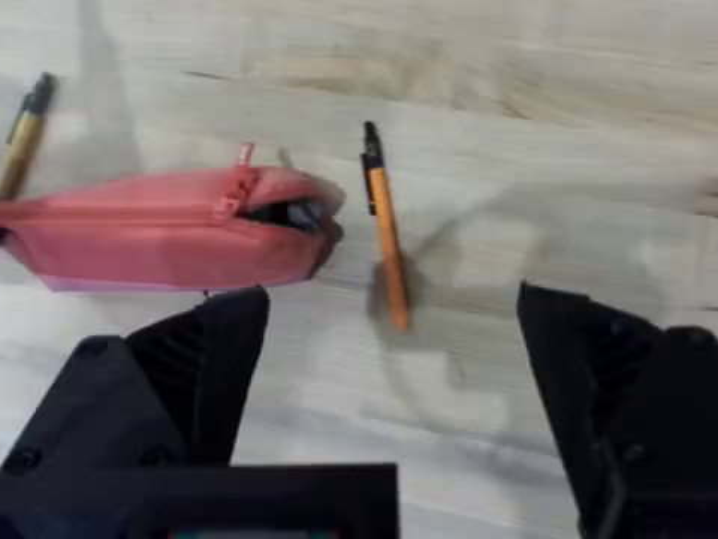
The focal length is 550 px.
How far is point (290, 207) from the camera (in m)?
0.353
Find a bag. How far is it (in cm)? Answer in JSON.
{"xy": [160, 232], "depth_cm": 32.0}
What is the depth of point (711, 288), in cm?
36.0
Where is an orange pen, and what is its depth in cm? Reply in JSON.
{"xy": [383, 225], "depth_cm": 37.9}
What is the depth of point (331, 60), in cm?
38.8
